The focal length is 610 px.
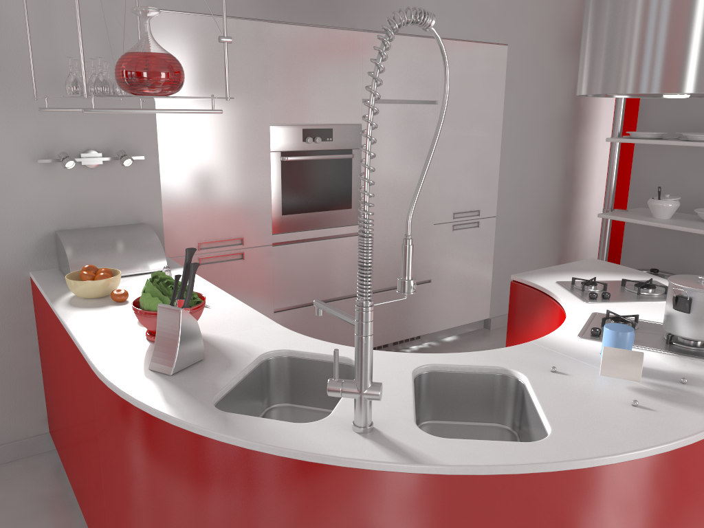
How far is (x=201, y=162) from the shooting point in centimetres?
306

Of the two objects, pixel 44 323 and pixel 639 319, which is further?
pixel 44 323

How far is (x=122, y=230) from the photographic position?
9.20 feet

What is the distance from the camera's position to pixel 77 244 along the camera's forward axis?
8.61 ft

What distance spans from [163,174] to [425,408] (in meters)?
1.85

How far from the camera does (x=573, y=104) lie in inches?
182

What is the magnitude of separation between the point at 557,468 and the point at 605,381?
482 mm

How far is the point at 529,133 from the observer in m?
4.41

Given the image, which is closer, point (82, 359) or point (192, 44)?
point (82, 359)

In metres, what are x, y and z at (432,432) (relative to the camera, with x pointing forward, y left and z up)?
(1.75, -0.23, -0.49)

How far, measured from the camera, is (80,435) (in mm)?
2115

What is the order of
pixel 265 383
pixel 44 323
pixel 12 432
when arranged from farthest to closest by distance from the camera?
pixel 12 432 > pixel 44 323 > pixel 265 383

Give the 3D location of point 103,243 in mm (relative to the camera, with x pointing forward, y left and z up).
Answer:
(2672, 1089, 89)

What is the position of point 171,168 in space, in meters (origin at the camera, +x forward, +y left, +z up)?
(2.98, 0.88, 0.47)

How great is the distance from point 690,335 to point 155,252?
6.97ft

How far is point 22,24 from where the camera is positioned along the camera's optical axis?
2511mm

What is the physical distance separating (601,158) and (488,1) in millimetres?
1753

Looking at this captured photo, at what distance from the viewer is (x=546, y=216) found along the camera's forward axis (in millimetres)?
4710

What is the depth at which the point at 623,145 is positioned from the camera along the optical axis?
4893 millimetres

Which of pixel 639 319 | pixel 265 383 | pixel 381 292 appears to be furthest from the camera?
pixel 381 292

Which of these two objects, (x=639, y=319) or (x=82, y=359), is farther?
(x=639, y=319)

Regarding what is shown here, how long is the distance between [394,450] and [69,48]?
2279 mm

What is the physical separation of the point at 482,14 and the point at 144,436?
3411 mm
